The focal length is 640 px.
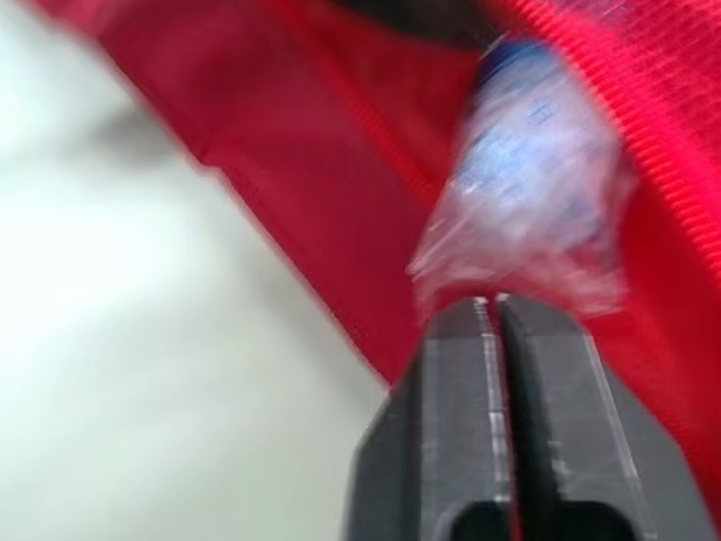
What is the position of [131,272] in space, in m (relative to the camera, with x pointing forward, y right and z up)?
(0.132, -0.045, -0.001)

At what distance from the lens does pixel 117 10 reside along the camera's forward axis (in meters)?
0.16

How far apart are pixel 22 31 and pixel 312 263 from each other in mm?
93

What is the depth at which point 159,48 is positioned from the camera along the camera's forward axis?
159 millimetres

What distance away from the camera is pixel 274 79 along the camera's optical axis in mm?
152

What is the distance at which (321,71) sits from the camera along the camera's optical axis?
0.15m

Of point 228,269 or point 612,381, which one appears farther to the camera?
point 228,269

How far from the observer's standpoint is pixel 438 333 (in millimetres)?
75

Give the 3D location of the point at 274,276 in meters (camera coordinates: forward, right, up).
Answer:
(0.132, -0.017, -0.001)

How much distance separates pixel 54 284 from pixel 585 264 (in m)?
0.10

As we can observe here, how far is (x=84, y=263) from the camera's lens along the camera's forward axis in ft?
0.43

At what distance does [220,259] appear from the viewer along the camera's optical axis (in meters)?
0.13

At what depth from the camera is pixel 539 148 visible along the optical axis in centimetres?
10.6

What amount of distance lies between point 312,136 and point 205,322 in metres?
0.05

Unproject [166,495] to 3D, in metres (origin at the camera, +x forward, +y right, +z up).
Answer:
(0.111, -0.033, -0.038)

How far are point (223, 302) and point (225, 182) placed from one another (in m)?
0.03

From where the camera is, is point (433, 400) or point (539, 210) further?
point (539, 210)

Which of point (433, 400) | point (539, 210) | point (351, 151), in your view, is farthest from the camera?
point (351, 151)

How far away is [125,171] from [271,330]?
5.0cm

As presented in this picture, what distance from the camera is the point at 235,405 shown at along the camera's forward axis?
11.9 centimetres

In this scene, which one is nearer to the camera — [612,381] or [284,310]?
[612,381]

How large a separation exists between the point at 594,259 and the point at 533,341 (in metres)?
0.04

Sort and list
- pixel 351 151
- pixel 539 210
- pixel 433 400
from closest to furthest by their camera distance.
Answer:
pixel 433 400 → pixel 539 210 → pixel 351 151
